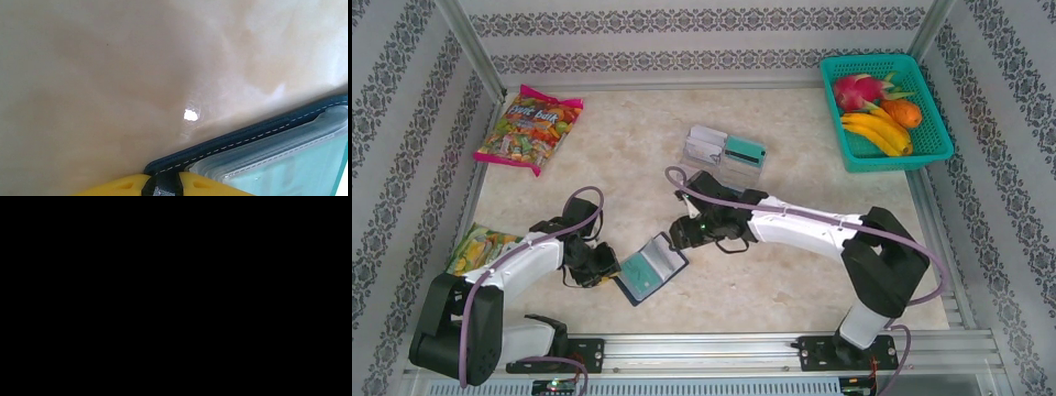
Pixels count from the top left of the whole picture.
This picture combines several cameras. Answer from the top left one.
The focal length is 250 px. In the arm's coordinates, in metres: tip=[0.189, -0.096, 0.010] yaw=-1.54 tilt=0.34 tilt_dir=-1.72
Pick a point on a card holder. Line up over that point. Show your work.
Card holder: pixel (259, 135)
Where the gripper would land: (162, 183)
Gap right in the picture ≈ 0.037 m
Gap up in the picture ≈ 0.017 m
Picture right, in the arm's axes = (cos(yaw), sin(yaw)) = (cos(-1.54), sin(-1.54)) = (0.031, -1.000)
Picture up, in the arm's axes = (-sin(yaw), cos(yaw)) = (1.000, 0.031)
Move = gap right · picture right + gap up · picture up = 0.037 · (0.031, -1.000) + 0.017 · (1.000, 0.031) = (0.018, -0.036) m
New position = tip + move = (0.189, -0.096) + (0.018, -0.036) = (0.207, -0.132) m
Length of the move = √(0.018² + (-0.036)²) = 0.040 m
Lined up already (within 0.02 m)? 0.040 ≥ 0.02, so no
